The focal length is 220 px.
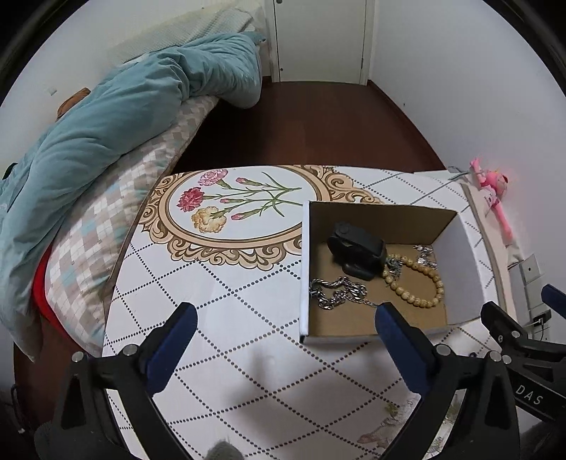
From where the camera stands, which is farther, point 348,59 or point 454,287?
point 348,59

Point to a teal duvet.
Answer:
[105, 117]

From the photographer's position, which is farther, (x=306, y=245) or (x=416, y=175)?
(x=416, y=175)

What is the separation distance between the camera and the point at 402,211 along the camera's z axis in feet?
0.641

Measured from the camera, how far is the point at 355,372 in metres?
0.176

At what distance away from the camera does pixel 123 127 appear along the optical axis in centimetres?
28.6

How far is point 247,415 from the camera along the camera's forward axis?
15.7 centimetres

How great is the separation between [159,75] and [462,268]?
625 millimetres

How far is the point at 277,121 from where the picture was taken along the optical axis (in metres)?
1.215

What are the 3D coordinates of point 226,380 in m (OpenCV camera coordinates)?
(-0.058, 0.138, 0.177)

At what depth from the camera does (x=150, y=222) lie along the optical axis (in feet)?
0.924

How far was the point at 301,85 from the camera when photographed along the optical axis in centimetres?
160.9

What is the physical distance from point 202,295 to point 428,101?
55.10 inches

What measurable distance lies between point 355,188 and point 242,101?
2.655ft

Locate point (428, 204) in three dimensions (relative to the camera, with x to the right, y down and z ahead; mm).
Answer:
(220, -55, 279)

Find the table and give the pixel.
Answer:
[219,318]

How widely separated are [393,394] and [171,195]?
0.400m

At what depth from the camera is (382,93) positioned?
1.394 m

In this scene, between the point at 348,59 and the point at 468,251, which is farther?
the point at 348,59

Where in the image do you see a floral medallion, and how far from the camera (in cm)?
(240, 209), 28.6 cm
